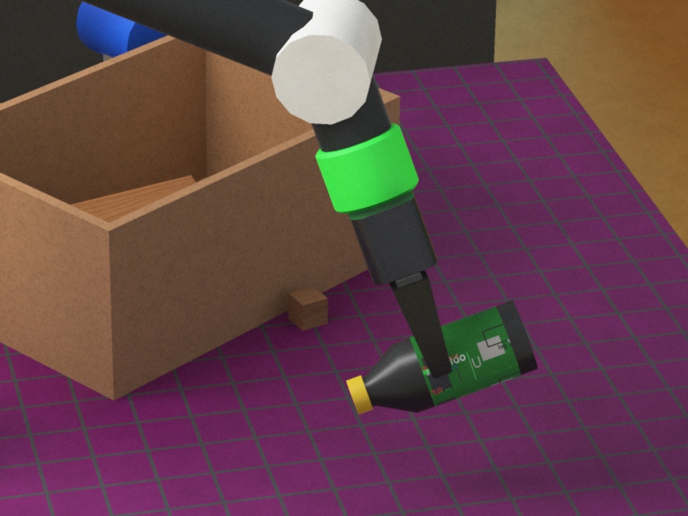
depth to the bottle @ (471,357) - 2.35 metres
depth reading for the block @ (307,308) - 2.67 metres
the spot at (32,289) z-depth - 2.59 metres
less depth (the spot at (679,196) vs the spot at (354,42)) - the spot at (354,42)
